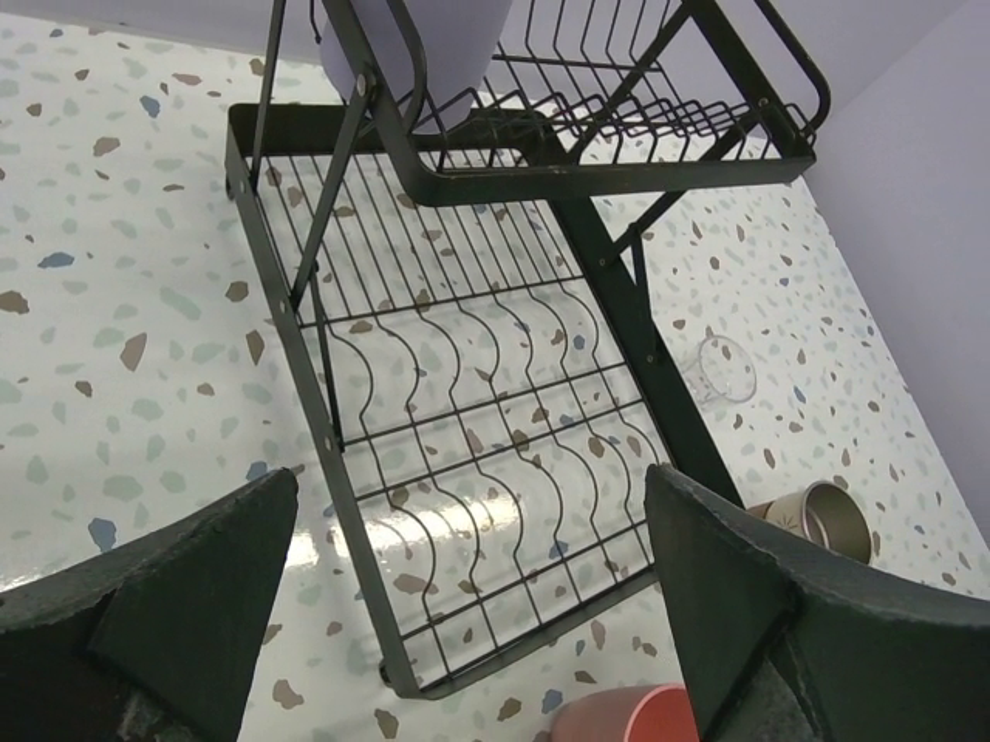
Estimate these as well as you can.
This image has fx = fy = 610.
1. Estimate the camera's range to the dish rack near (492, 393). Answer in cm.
48.7 cm.
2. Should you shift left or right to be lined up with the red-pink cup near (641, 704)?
Right.
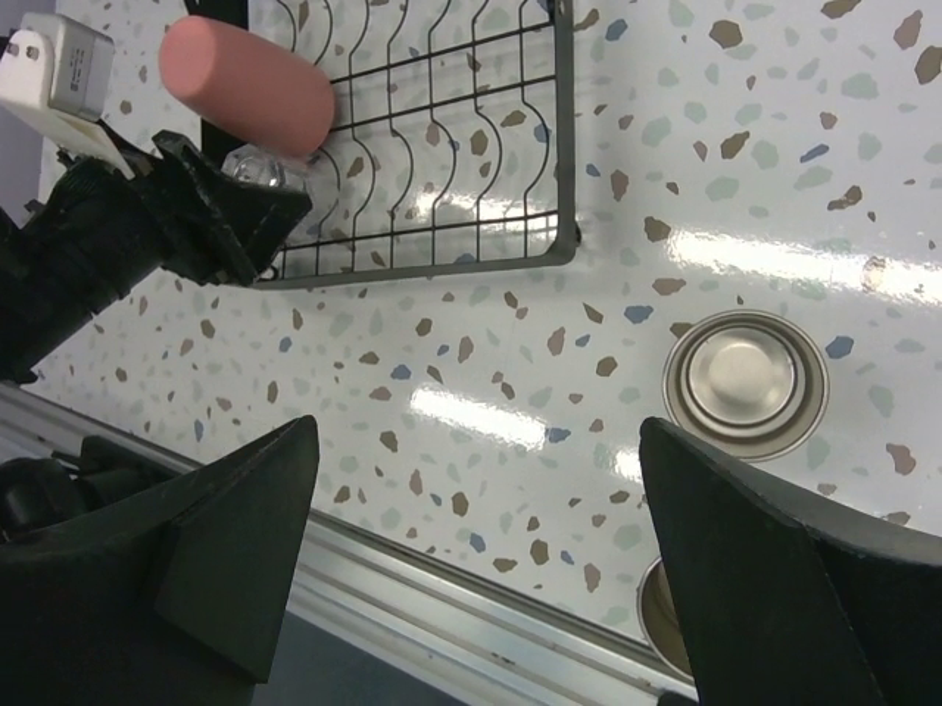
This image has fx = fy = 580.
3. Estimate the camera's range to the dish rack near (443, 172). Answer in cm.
44.4 cm.
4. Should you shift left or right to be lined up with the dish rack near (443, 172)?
Left.
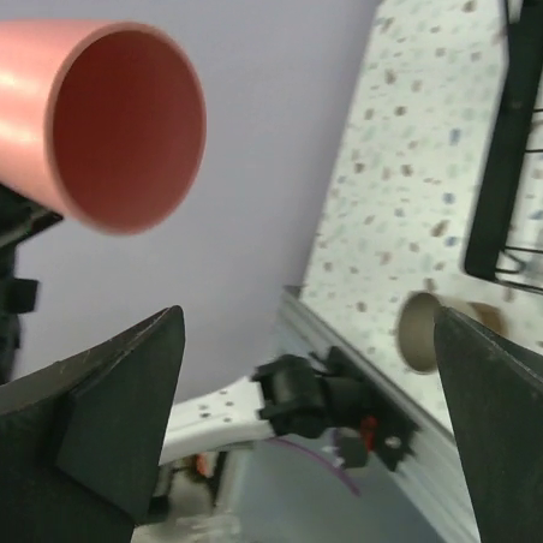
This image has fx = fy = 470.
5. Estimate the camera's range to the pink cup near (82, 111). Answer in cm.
20.9 cm.
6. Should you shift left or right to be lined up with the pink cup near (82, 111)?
Left.
